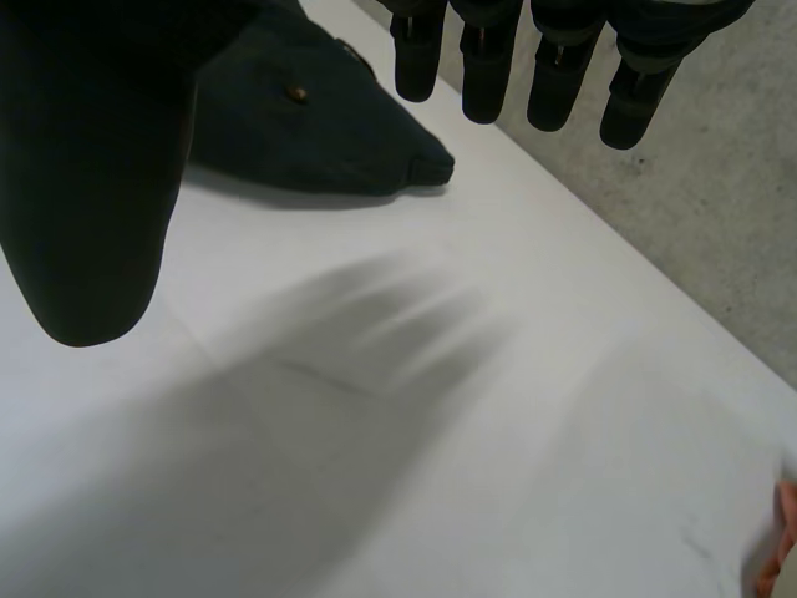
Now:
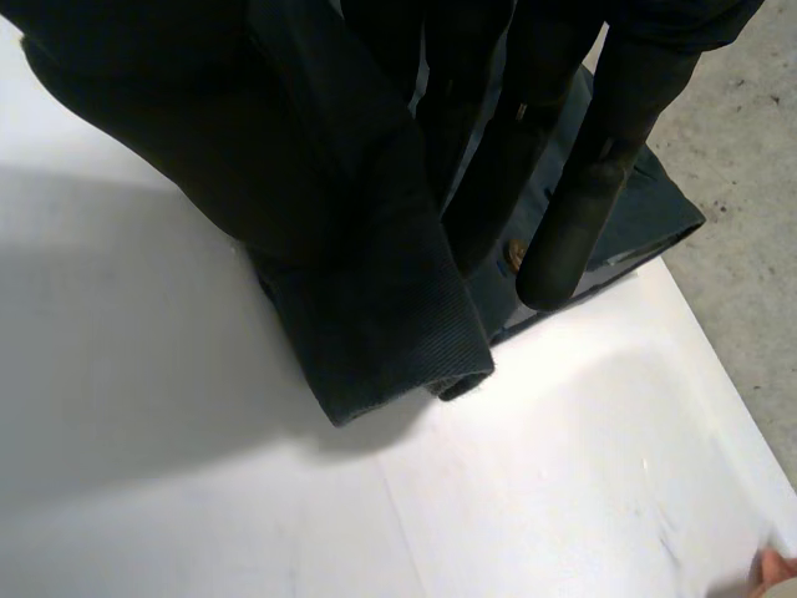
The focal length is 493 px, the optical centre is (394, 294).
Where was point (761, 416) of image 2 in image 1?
[742, 333]
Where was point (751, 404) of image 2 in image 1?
[730, 325]
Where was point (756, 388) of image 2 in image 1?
[728, 309]
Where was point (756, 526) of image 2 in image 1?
[768, 460]
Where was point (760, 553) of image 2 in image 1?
[778, 489]
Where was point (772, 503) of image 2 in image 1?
[776, 422]
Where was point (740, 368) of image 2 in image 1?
[709, 297]
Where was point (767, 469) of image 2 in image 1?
[763, 386]
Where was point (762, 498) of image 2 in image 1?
[766, 424]
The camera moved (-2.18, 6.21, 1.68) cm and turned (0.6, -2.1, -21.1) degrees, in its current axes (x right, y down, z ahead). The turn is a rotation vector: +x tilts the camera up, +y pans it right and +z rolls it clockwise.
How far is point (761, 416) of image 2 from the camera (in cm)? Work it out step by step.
Same point in image 1: (742, 333)
Lens distortion: small
With the camera's turn undone = (742, 333) rotated by (-0.6, 2.1, 21.1) degrees = (730, 469)
Parallax in y = 469 - 416 = 53 px
Pixels from centre = 469 - 294 = 175 px
Depth = (focal length * move down - pixels from centre * move ahead) / parallax = (493 * 6.21 - 175 * 1.68) / 53 = (3061.53 - 294) / 53 = 2767.53 / 53 = 52.2 cm
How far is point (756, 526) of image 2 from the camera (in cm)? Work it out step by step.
Same point in image 1: (768, 460)
Lens distortion: small
With the camera's turn undone = (768, 460) rotated by (-0.6, 2.1, 21.1) degrees = (709, 601)
Parallax in y = 601 - 526 = 75 px
Pixels from centre = 601 - 294 = 307 px
Depth = (focal length * move down - pixels from centre * move ahead) / parallax = (493 * 6.21 - 307 * 1.68) / 75 = (3061.53 - 515.76) / 75 = 2545.77 / 75 = 33.9 cm
